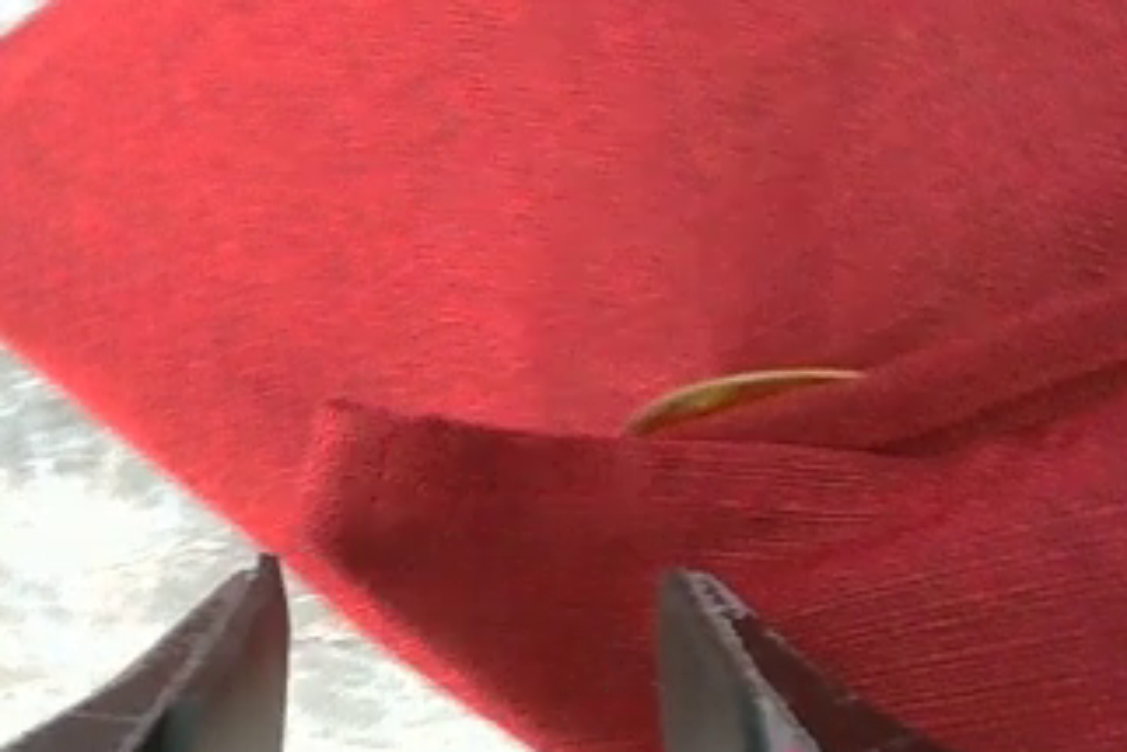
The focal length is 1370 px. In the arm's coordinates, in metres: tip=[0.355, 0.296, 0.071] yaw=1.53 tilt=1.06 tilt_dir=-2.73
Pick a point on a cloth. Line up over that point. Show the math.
Cloth: at (1044, 1)
Spot straight below the gripper: (533, 598)
Offset right in the image ≈ 0.048 m
Offset up in the image ≈ 0.069 m
Image right, in the arm's axes = (cos(yaw), sin(yaw)) = (cos(1.53), sin(1.53)) = (0.041, 0.999)
Image up, in the arm's axes = (-sin(yaw), cos(yaw)) = (-0.999, 0.041)
Move = offset right · image right + offset up · image up = 0.048 · (0.041, 0.999) + 0.069 · (-0.999, 0.041) = (-0.067, 0.051) m
Target = tip + move = (0.355, 0.296) + (-0.067, 0.051) = (0.288, 0.347) m
Distance to move = √((-0.067)² + 0.051²) = 0.084 m
Lined up before the move (within 0.02 m)? 0.084 ≥ 0.02, so no
